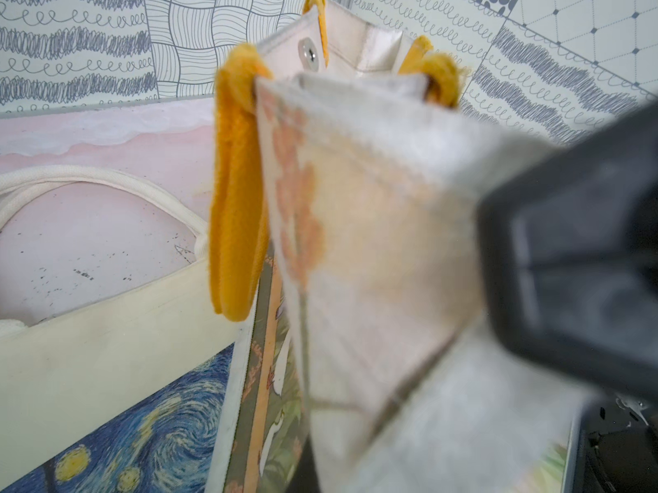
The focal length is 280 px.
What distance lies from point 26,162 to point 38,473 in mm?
306

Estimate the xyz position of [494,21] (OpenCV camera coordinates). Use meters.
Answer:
(0.276, -0.351, 0.438)

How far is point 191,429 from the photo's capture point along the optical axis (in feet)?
0.724

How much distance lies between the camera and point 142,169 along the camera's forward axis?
0.370 metres

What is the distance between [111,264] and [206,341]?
12.7cm

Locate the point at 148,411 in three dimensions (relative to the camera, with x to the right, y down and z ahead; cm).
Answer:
(-13.5, 11.6, 22.0)

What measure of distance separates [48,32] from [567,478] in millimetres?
763

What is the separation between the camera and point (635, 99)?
361 mm

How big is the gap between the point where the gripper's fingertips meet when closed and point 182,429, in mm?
187

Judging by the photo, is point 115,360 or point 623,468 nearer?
point 115,360

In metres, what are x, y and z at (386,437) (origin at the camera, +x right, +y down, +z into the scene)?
(0.010, 0.029, 0.046)

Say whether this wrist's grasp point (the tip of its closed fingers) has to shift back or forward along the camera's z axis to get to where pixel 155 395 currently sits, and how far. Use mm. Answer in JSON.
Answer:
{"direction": "forward", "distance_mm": 130}

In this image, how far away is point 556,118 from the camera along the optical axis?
43.0 centimetres

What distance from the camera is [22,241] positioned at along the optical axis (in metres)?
0.277

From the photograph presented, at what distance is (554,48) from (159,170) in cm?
60.0

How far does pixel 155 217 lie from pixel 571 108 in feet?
2.016

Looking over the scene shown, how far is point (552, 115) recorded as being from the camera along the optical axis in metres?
0.433

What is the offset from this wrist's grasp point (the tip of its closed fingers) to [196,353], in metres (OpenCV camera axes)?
(-0.118, 0.038, 0.150)

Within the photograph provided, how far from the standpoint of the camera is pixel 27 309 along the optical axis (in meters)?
0.248

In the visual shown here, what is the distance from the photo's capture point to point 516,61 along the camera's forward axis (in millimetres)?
438

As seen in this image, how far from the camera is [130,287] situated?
0.278 metres

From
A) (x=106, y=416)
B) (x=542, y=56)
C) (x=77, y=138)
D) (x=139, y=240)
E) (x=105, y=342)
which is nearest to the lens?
(x=106, y=416)

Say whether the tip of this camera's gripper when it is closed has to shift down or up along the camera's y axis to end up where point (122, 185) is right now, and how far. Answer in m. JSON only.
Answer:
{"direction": "up", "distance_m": 0.115}

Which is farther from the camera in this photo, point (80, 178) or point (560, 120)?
point (560, 120)

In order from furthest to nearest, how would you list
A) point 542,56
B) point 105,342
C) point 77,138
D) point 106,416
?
point 542,56 → point 77,138 → point 105,342 → point 106,416

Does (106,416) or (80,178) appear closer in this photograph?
(106,416)

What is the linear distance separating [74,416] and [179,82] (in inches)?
19.23
